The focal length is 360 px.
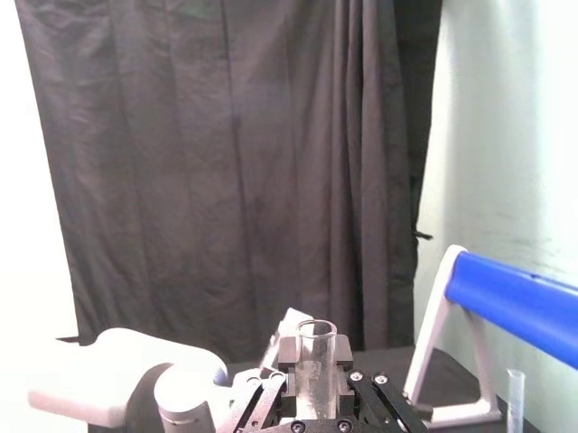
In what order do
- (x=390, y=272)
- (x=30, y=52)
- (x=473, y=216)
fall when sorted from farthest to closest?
(x=30, y=52) → (x=473, y=216) → (x=390, y=272)

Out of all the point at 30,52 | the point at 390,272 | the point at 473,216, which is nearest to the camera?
the point at 390,272

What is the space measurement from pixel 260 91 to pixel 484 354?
968 millimetres

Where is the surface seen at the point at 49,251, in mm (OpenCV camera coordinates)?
(-834, 100, 1208)

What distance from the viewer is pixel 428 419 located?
0.39 meters

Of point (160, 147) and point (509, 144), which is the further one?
point (160, 147)

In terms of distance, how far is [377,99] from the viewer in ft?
2.85

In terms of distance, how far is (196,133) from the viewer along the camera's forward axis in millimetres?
1168

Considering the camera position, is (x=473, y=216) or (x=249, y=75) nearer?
(x=473, y=216)

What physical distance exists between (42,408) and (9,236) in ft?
3.58

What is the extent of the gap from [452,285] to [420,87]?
0.79 meters

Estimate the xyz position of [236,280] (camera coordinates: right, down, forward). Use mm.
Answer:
(-192, 200, 1212)

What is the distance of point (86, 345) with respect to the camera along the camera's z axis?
1.21m

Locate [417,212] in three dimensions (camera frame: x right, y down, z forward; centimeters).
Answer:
(40.6, -3.2, 115.3)

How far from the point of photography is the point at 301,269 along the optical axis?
1168 millimetres

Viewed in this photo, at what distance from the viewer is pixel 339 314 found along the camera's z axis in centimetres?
103.6

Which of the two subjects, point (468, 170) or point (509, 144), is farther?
point (468, 170)

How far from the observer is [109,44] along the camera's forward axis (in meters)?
1.15

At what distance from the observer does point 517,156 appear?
87.7 centimetres

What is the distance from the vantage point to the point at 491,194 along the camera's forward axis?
0.97 meters

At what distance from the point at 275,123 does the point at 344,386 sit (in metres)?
1.10

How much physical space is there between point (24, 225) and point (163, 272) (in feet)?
1.63

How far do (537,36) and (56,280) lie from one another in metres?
1.56
